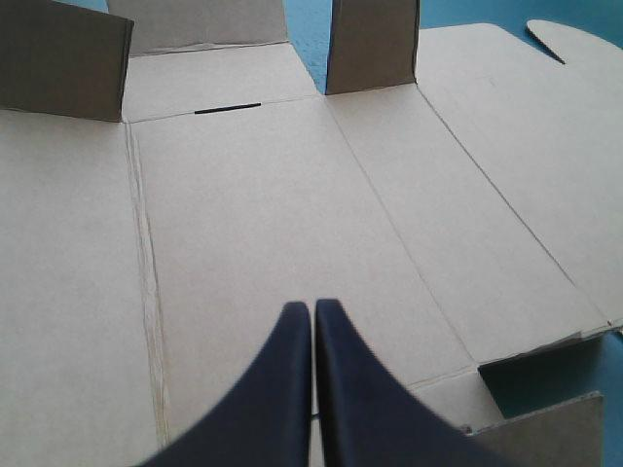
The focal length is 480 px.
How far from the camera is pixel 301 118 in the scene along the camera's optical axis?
0.44m

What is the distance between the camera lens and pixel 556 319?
0.32 m

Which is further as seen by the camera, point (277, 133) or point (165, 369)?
point (277, 133)

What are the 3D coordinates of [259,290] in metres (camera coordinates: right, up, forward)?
(-0.032, -0.053, 0.316)

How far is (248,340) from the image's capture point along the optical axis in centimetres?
29.2

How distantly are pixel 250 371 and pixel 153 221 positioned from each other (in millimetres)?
284

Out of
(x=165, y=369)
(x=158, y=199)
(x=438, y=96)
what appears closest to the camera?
(x=165, y=369)

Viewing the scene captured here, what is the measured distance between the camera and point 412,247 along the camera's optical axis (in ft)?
1.14

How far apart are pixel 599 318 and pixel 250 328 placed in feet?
0.74

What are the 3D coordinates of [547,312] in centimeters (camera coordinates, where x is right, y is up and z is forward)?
(15.7, -6.8, 31.9)

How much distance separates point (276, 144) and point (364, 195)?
0.298 ft

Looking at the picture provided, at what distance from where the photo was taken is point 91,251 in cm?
32.9

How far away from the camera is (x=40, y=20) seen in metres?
0.36

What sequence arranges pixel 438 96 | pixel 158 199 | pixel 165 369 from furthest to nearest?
1. pixel 438 96
2. pixel 158 199
3. pixel 165 369

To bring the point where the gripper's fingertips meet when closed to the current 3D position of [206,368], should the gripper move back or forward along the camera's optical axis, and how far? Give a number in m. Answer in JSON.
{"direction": "forward", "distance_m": 0.159}

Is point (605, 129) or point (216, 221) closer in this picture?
point (216, 221)

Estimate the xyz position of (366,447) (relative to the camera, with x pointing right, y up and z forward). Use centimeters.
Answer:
(0.7, -3.0, 6.1)

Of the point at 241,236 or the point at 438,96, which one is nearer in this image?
the point at 241,236

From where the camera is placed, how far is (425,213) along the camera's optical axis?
0.37 meters

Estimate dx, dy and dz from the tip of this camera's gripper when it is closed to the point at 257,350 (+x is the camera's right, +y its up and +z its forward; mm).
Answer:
(-32, -53, 168)

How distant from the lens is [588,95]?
0.49 metres

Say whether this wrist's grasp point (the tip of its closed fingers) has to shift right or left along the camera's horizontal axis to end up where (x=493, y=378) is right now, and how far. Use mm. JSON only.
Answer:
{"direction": "right", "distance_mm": 108}

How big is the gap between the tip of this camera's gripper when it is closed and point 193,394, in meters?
0.18

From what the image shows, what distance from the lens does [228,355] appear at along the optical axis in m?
0.28

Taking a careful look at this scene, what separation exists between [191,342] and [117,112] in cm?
22.8

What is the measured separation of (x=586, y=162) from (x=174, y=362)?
1.226ft

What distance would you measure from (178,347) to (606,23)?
63.5cm
